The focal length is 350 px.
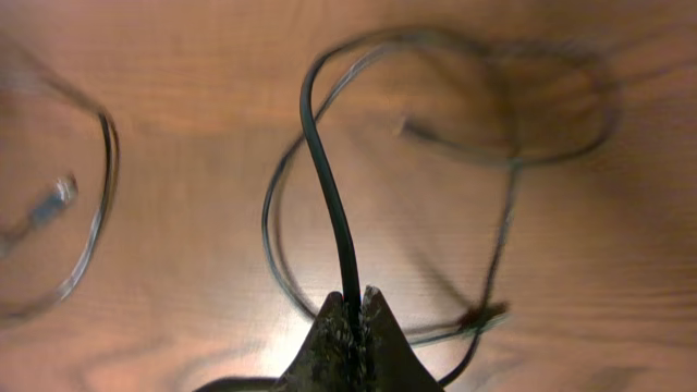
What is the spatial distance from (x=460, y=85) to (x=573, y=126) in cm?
8.6

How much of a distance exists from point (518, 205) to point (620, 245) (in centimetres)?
7.2

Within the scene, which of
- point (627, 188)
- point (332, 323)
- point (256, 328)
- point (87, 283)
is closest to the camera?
point (332, 323)

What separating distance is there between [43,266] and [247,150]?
229 millimetres

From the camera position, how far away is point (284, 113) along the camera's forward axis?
0.293m

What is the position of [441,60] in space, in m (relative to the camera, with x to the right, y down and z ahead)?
(0.075, -0.104, 0.273)

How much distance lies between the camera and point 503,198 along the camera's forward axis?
25.9 centimetres

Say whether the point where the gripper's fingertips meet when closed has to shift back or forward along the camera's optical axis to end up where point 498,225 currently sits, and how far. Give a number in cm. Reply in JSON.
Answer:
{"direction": "forward", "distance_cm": 16.4}

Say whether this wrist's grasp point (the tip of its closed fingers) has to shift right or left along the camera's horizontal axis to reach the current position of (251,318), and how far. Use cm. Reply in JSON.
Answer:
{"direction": "left", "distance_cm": 7.7}

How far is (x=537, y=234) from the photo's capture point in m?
0.254

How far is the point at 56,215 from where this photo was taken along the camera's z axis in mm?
329

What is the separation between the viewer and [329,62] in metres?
0.289

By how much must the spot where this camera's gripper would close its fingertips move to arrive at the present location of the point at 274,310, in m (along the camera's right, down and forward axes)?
(-0.057, 0.060, 0.191)

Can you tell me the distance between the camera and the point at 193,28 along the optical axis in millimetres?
314

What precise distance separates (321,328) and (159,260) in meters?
0.285

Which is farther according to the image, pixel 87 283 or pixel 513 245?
pixel 87 283

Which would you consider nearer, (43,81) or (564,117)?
(564,117)

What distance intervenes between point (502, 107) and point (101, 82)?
1.162 feet

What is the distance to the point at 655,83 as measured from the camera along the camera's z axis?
9.67 inches

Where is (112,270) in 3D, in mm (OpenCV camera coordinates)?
(-209, 69, 315)

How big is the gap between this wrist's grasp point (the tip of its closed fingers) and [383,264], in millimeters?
181

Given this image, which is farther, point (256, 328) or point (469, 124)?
point (256, 328)

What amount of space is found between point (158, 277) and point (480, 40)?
0.329m

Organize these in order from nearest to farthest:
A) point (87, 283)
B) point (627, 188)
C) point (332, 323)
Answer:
point (332, 323)
point (627, 188)
point (87, 283)

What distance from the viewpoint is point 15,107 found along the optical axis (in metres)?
0.344

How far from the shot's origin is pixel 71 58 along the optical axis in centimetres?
33.6

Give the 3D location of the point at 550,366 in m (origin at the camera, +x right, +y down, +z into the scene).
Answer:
(0.145, 0.122, 0.247)
